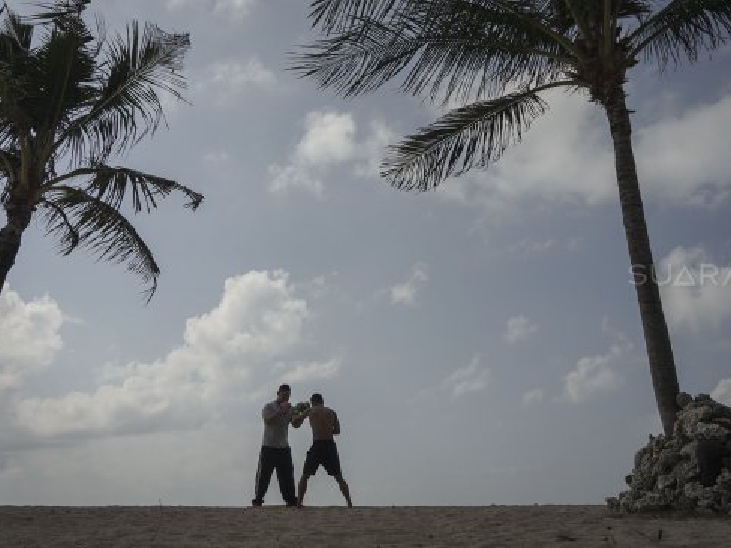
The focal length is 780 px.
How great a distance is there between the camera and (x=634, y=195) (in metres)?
9.46

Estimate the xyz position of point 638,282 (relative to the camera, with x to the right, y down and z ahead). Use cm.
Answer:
(317, 10, 914)

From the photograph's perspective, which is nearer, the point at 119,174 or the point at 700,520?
the point at 700,520

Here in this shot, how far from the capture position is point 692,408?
9.05m

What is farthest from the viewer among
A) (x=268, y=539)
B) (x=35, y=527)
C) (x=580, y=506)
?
(x=580, y=506)

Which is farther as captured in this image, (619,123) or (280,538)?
(619,123)

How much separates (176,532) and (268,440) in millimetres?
2993

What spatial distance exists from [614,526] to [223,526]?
3.97 metres

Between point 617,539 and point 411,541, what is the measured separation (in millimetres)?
1781

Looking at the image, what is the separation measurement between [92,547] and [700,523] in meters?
5.80

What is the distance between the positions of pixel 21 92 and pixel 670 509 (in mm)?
9752

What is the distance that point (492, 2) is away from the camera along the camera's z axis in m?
9.93

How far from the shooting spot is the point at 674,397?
29.8 ft

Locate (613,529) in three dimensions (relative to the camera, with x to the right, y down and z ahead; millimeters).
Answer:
(2336, 2409, 7432)

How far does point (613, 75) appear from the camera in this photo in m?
9.99

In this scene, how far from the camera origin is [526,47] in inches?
414

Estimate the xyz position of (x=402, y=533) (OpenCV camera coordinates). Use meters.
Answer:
(0.35, 2.46, 7.41)

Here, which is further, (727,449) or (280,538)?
(727,449)

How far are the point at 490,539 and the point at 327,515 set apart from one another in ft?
8.93

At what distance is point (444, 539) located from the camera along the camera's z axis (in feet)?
22.9

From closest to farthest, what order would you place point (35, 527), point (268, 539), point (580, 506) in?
point (268, 539) < point (35, 527) < point (580, 506)

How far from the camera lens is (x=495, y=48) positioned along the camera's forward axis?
10.5 meters

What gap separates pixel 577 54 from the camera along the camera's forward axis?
10094mm
